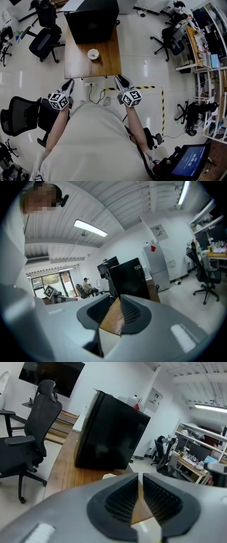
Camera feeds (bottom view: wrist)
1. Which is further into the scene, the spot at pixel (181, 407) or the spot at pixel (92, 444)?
the spot at pixel (181, 407)
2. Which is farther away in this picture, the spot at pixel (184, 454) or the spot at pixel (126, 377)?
the spot at pixel (184, 454)
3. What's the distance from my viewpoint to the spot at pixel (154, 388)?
173 centimetres
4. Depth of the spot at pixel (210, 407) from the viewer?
125 centimetres
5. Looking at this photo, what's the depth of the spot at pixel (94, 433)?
50 centimetres
